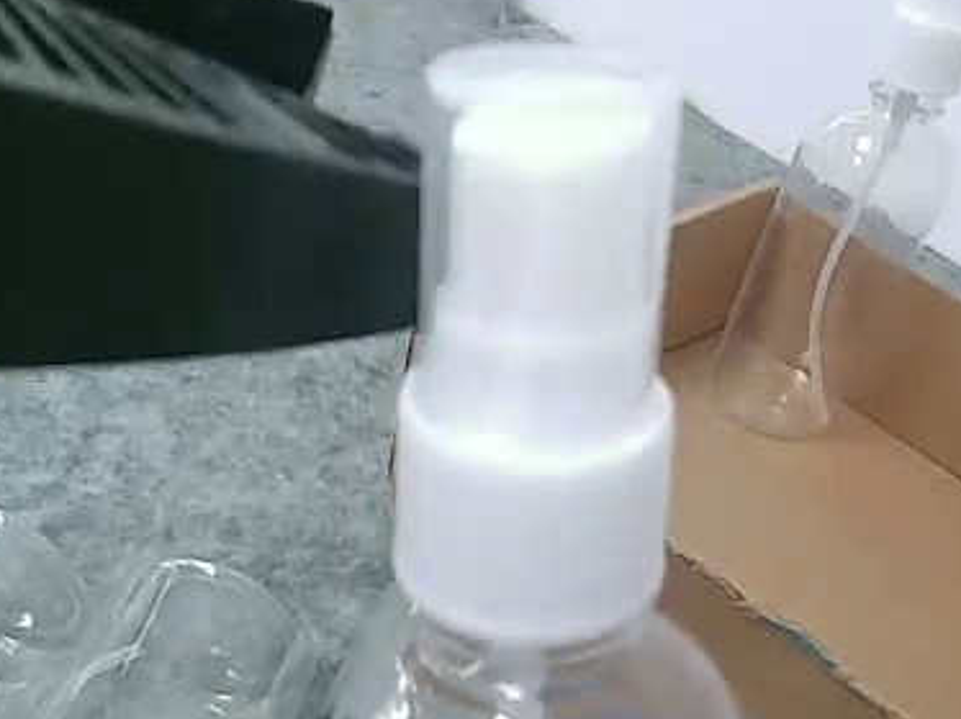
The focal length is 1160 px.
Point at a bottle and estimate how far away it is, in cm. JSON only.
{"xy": [874, 168], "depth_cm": 30.3}
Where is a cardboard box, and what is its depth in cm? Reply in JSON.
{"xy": [898, 581], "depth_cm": 32.2}
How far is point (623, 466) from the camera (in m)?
0.091
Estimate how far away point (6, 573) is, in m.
0.257
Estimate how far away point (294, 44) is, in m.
0.127
